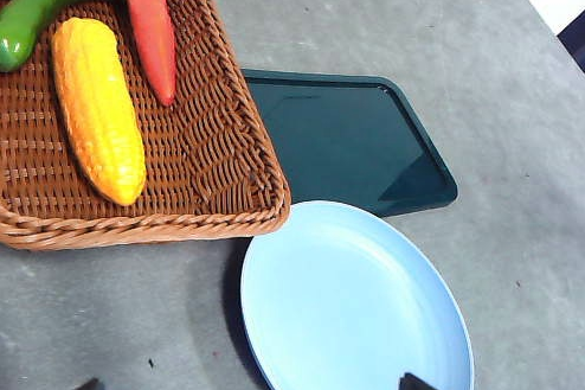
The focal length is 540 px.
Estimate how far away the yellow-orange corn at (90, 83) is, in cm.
36.3
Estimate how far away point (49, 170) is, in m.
0.346
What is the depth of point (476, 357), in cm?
46.7
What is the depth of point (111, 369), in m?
0.315
